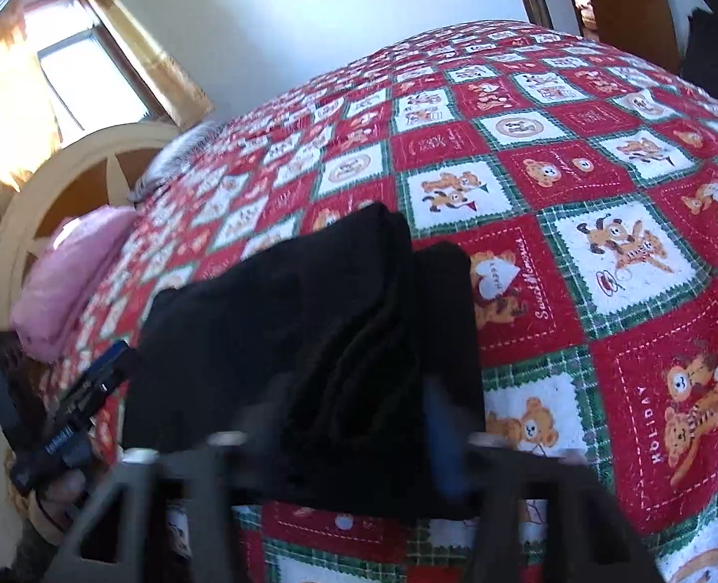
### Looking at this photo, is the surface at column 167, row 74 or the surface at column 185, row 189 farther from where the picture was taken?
That would be the surface at column 167, row 74.

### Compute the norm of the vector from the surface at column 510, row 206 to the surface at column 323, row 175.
About 226 mm, straight-line.

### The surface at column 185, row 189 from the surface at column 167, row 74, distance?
approx 1428 mm

